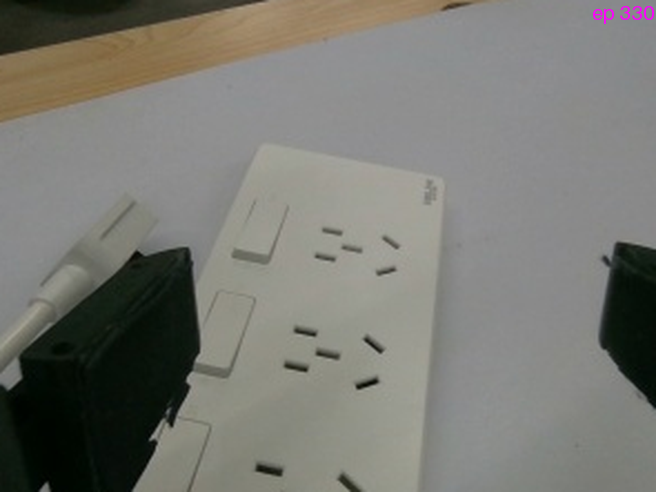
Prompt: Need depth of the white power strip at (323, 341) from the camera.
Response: 16.2 cm

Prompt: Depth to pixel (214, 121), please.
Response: 26.0 cm

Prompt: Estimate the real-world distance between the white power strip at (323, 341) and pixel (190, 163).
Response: 12.6 cm

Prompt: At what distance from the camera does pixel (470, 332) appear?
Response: 19.4 cm

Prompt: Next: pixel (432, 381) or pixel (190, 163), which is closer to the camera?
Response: pixel (432, 381)

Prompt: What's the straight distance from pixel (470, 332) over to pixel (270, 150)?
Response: 11.6 cm

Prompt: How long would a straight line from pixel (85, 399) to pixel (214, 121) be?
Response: 21.8 cm

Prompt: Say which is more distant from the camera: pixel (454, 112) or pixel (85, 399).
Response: pixel (454, 112)

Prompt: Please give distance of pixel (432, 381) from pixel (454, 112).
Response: 16.4 cm

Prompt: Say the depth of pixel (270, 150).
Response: 21.5 cm

